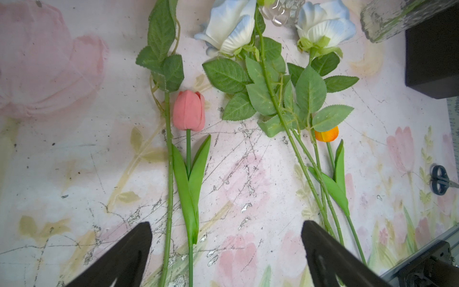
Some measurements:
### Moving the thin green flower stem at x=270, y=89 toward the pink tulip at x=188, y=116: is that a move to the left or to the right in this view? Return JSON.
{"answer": "left"}

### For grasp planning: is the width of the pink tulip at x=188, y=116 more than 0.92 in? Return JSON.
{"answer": true}

